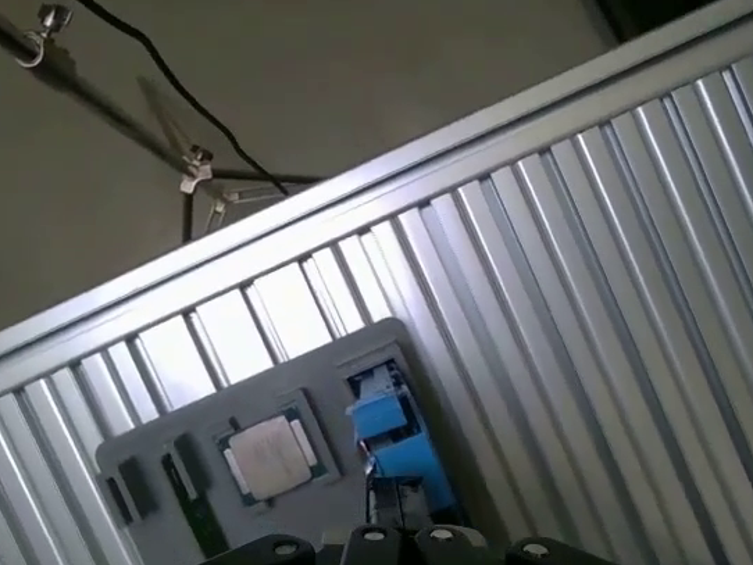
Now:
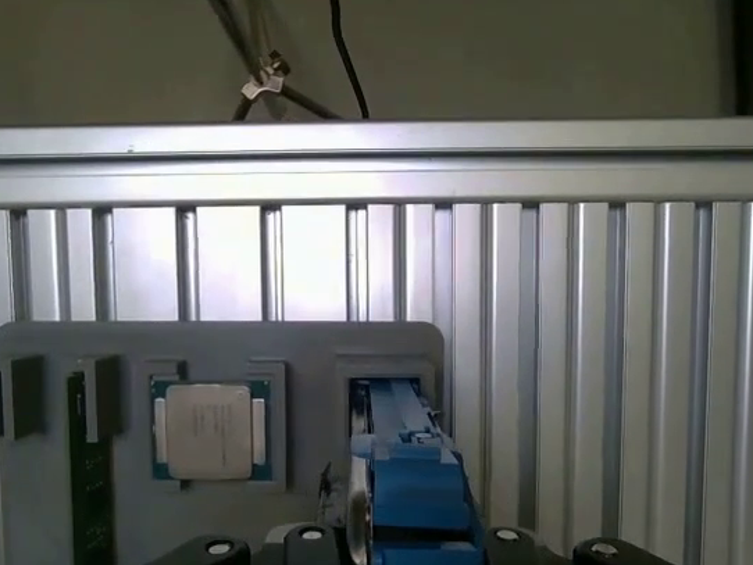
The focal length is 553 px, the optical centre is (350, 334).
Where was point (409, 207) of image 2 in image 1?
[340, 243]
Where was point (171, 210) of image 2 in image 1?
[179, 316]
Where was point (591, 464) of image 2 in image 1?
[549, 366]
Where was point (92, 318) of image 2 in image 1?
[156, 416]
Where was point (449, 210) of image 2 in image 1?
[370, 232]
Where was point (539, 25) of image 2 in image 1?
[404, 17]
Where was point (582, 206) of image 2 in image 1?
[460, 189]
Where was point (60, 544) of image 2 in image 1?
out of view
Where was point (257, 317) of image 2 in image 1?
[269, 364]
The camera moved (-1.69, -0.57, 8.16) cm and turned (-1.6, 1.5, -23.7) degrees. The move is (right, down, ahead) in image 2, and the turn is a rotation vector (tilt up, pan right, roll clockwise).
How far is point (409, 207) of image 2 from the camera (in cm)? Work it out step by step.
Same point in image 1: (340, 243)
Lens distortion: small
Without the rotation = (340, 243) rotated by (1.6, -1.5, 23.7) degrees = (367, 228)
Disparity in x = 367 - 409 = -42 px
Pixels from centre = 367 - 350 = 17 px
Depth = (focal length · move right - pixels from centre · move ahead) / disparity = (553 · (-1.69) - 17 · 8.16) / (-42) = (-934.57 - 138.72) / (-42) = -1073.29 / (-42) = 25.6 cm
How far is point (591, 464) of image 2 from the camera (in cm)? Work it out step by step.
Same point in image 1: (549, 366)
Lens distortion: small
Without the rotation = (549, 366) rotated by (1.6, -1.5, 23.7) degrees = (507, 424)
Disparity in x = 507 - 591 = -84 px
Pixels from centre = 507 - 350 = 157 px
Depth = (focal length · move right - pixels from centre · move ahead) / disparity = (553 · (-1.69) - 157 · 8.16) / (-84) = (-934.57 - 1281.12) / (-84) = -2215.69 / (-84) = 26.4 cm
